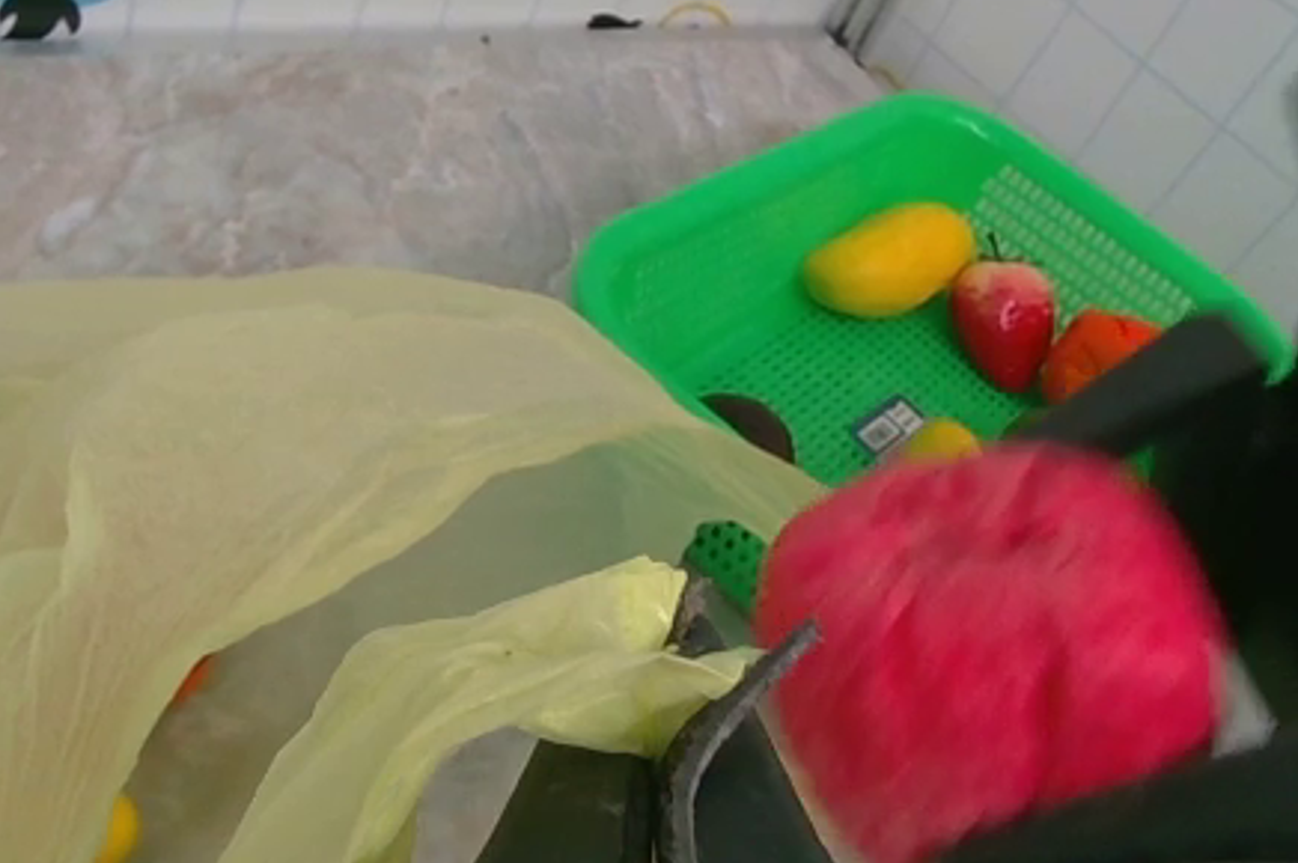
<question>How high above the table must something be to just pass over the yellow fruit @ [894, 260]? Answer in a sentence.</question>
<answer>Its top is 5.8cm up.</answer>
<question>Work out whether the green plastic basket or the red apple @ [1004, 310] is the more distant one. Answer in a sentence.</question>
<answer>I'd go with the red apple.</answer>
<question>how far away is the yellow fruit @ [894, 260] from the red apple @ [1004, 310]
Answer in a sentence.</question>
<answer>It's about 7.2cm.</answer>
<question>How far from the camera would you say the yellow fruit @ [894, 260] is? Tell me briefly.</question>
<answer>Roughly 63.0cm.</answer>
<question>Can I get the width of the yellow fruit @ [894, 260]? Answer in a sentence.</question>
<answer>I'd put it at 5.4cm.</answer>
